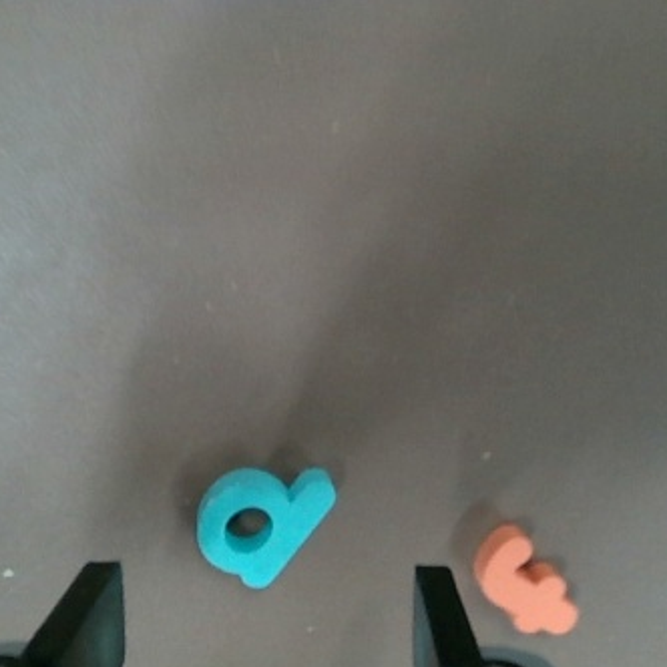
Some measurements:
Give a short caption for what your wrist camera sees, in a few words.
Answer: Two toy letters on a grey surface
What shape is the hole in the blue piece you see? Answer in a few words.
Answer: Round, like a circle
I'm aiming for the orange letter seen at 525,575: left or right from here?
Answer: right
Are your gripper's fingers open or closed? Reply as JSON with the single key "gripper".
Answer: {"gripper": "open"}
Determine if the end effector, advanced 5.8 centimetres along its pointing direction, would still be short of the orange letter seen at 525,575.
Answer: no
